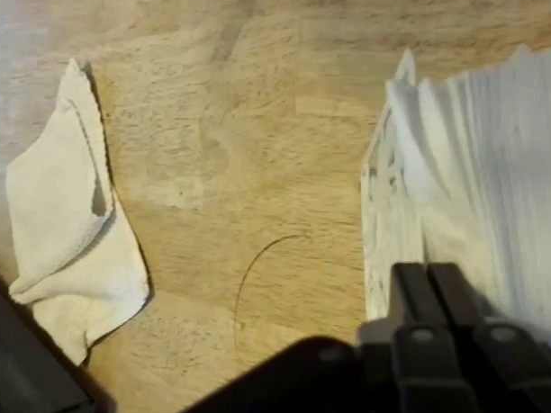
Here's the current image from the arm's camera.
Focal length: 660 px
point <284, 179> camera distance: 41.2 centimeters
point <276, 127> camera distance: 41.7 centimeters
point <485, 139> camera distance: 17.0 centimeters
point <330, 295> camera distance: 38.4 centimeters
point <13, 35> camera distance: 70.4 centimeters
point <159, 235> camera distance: 50.9 centimeters
